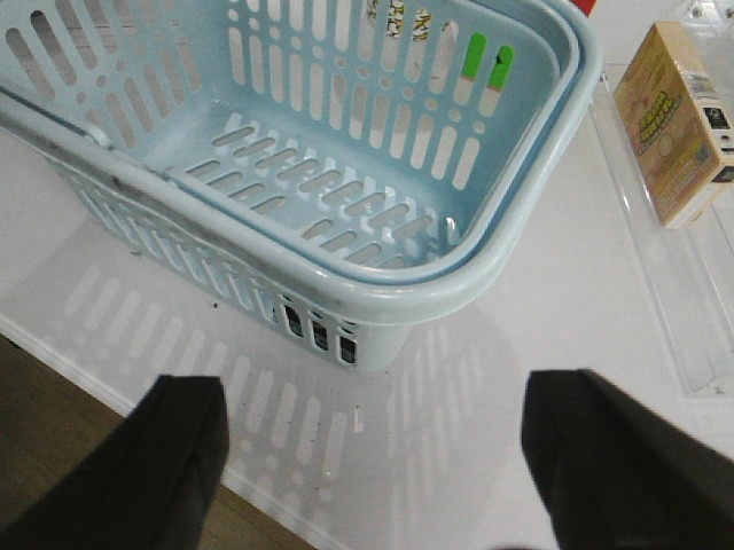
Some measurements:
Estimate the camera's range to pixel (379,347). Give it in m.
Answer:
0.329 meters.
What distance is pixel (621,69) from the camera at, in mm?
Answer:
537 millimeters.
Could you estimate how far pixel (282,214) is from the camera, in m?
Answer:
0.446 meters.
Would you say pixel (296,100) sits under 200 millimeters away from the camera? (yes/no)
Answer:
No.
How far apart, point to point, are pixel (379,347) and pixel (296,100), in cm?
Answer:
24.0 centimeters.
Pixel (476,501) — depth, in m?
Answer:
0.357 meters.
